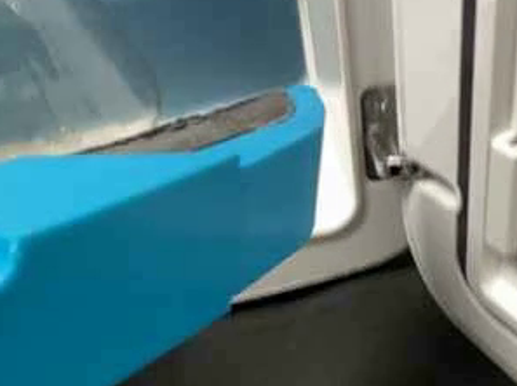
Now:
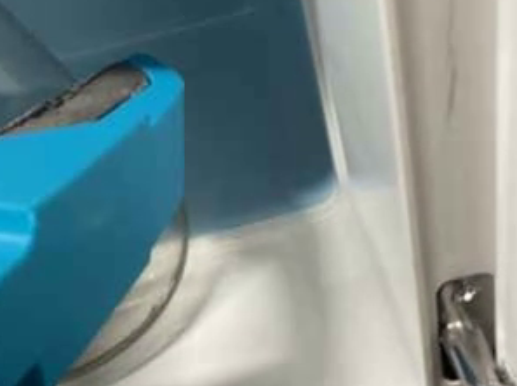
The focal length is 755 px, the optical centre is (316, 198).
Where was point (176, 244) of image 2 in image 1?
hidden
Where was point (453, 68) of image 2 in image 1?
out of view
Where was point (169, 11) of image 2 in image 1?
out of view
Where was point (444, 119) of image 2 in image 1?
out of view
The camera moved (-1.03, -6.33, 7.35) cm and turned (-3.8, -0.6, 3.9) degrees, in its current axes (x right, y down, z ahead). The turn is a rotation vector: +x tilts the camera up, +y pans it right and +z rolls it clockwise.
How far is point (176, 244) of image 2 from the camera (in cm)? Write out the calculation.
In image 1: hidden, so can't triangulate
Estimated depth ≈ 22.5 cm
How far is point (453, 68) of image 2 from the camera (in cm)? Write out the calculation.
In image 1: out of view, so can't triangulate
Estimated depth ≈ 11.2 cm
